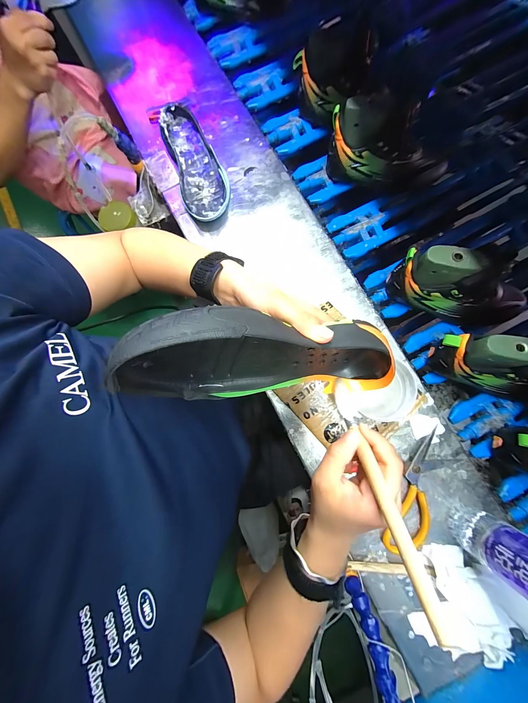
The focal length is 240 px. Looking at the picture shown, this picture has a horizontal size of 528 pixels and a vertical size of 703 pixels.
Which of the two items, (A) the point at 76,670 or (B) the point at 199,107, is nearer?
(A) the point at 76,670

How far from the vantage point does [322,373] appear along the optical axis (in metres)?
0.275

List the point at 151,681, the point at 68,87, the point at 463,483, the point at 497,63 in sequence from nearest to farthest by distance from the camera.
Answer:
the point at 151,681 < the point at 463,483 < the point at 497,63 < the point at 68,87

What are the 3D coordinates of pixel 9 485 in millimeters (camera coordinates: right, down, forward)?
(-139, 73, 134)

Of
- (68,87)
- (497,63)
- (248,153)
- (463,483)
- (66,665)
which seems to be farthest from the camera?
(68,87)

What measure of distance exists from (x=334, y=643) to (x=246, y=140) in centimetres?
194.4

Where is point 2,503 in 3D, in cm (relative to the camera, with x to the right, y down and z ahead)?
(-13.8, 8.1, 12.9)

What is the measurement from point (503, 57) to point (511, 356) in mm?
747

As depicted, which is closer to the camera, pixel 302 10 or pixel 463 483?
pixel 463 483

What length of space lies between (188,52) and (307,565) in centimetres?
97.4

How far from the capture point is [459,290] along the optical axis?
1.249ft

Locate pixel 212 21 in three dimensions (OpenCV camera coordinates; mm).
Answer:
(-129, -826, 611)

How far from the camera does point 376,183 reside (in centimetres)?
49.7

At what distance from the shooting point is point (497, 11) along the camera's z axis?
1.893ft

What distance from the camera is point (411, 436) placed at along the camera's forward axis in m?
0.399

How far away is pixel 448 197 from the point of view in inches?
19.89

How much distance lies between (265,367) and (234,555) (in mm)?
1188

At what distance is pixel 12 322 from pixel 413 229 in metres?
0.633

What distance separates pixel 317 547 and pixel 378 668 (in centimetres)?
21.9

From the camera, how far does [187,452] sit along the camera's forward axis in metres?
0.236

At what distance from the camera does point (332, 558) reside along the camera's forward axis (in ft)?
0.738

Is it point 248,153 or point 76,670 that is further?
point 248,153

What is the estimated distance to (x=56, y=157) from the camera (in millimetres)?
643
